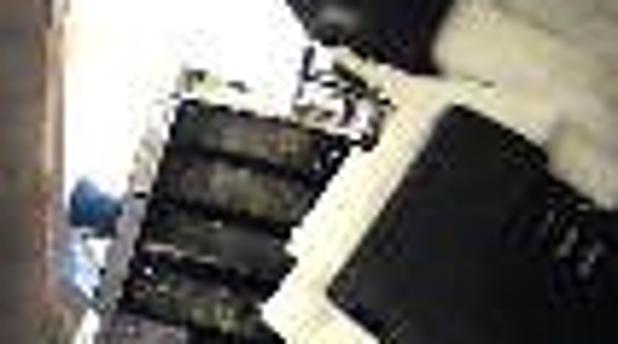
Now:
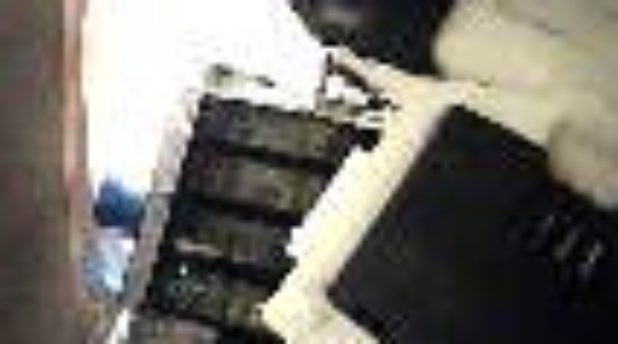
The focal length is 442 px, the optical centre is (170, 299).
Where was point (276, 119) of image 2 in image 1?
[251, 124]
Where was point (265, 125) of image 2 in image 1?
[239, 130]
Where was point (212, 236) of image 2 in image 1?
[186, 238]
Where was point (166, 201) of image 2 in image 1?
[142, 202]
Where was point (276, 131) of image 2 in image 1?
[251, 136]
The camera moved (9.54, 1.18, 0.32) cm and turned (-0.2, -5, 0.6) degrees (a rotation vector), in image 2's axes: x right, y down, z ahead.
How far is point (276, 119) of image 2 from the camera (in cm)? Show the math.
In image 1: (251, 124)
Lens distortion: too large to triangulate
Estimated depth ~ 343.2 cm
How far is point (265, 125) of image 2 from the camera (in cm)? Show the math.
In image 1: (239, 130)
Lens distortion: too large to triangulate
Estimated depth ~ 345.3 cm
